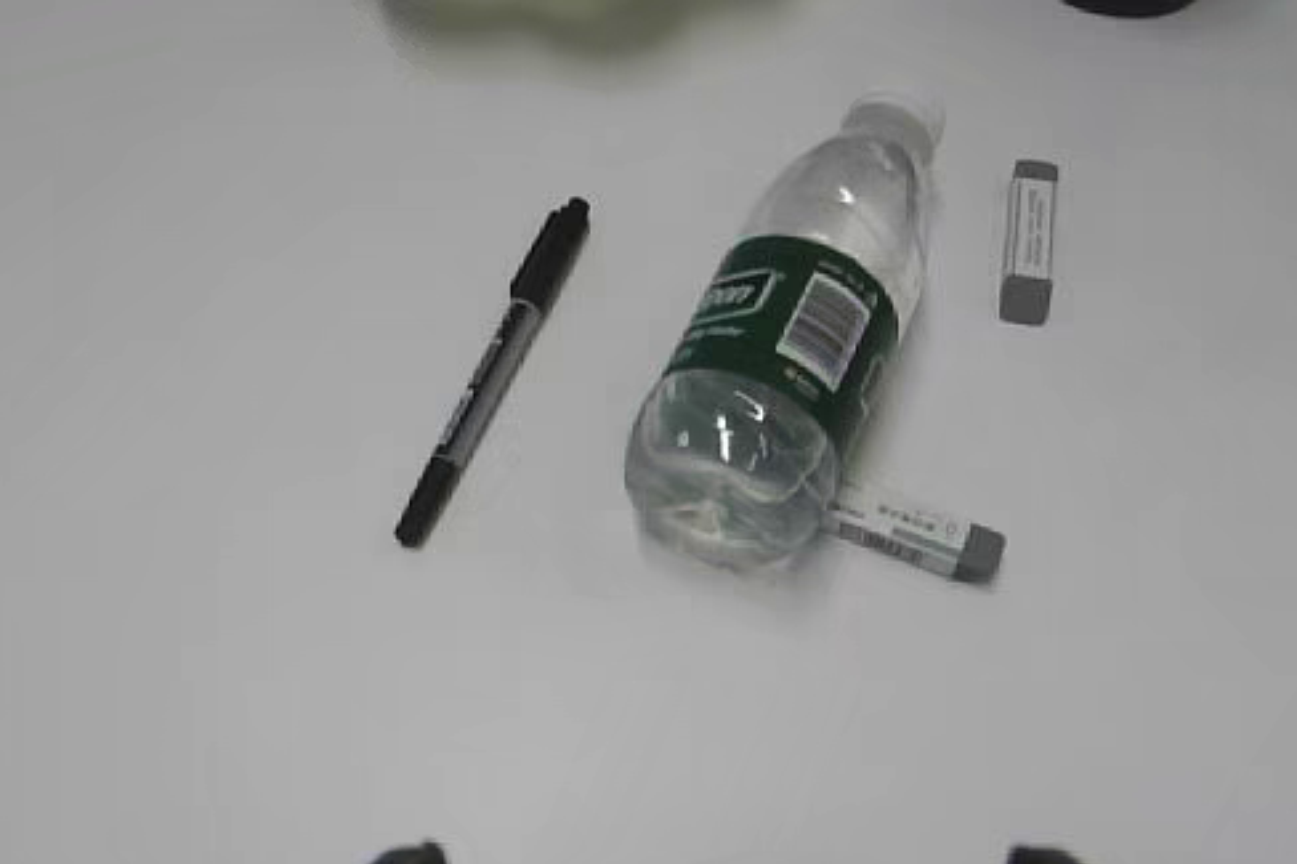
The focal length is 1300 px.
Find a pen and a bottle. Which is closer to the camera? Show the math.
Pen: pixel (546, 267), depth: about 42.7 cm
Bottle: pixel (753, 413), depth: about 34.7 cm
Comparison: 34.7 < 42.7
Closer to the camera: bottle
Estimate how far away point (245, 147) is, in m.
0.46
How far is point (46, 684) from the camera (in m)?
0.36
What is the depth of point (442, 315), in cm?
42.8
